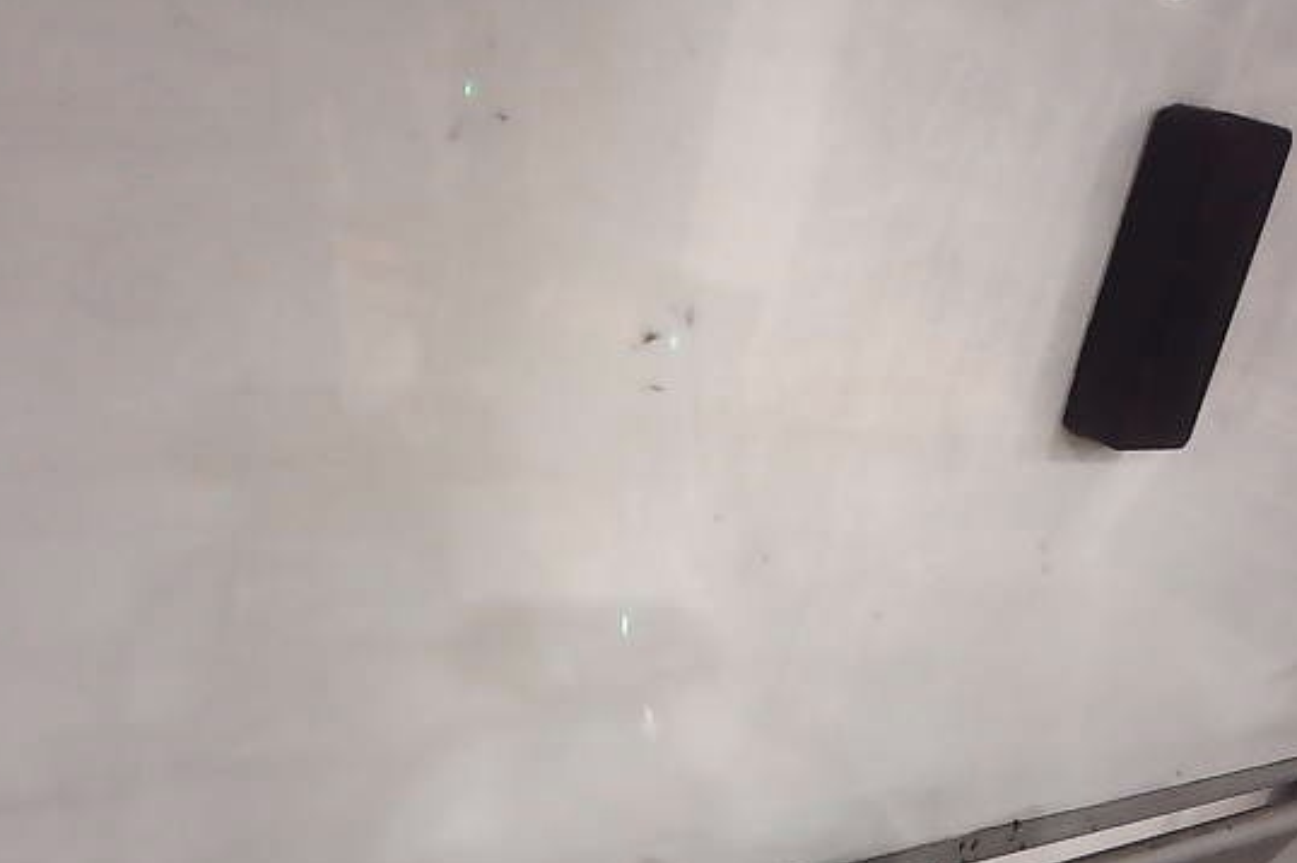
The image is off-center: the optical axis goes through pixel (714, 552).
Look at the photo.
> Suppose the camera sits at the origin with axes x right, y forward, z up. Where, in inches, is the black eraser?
[6.7, 15.9, 4.0]
